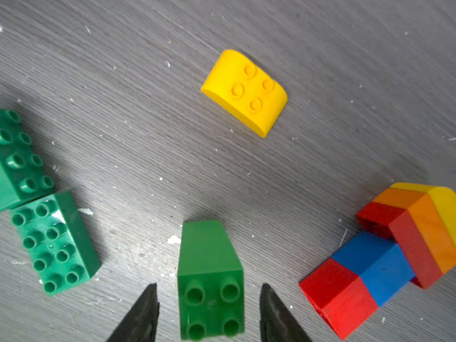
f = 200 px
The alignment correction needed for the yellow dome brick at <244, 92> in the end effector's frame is 2.0 cm right and 7.6 cm up.
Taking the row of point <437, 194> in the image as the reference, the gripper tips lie below it.
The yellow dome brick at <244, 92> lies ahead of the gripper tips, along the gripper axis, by 8.8 cm.
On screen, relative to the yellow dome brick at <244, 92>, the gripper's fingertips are lower.
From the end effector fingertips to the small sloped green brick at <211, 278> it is 1.2 cm.
